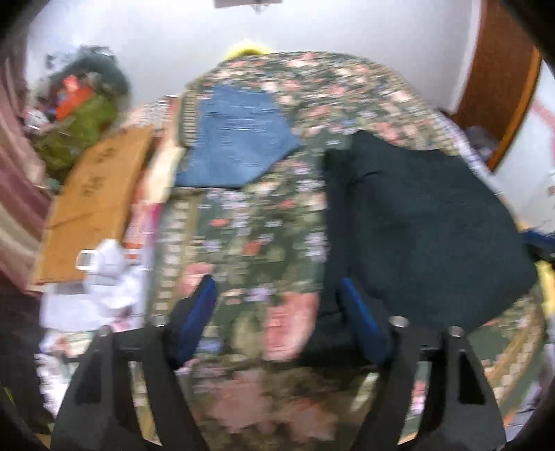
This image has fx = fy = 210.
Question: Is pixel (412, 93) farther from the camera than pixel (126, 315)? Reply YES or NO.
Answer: YES

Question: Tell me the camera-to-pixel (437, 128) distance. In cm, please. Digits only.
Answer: 41.6

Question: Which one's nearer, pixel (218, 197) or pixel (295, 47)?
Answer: pixel (218, 197)

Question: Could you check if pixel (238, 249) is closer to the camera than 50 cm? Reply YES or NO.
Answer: YES

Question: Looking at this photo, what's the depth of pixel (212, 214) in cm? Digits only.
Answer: 32.5

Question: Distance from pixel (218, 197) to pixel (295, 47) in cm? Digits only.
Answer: 135.2

